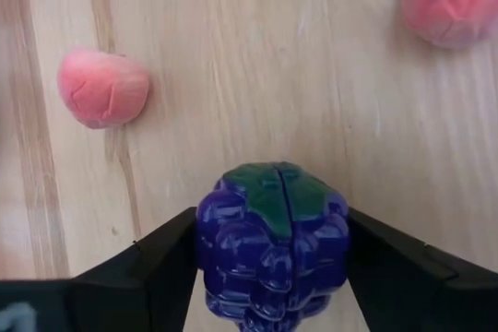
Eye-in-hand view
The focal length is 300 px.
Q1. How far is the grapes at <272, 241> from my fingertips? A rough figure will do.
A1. 3 centimetres.

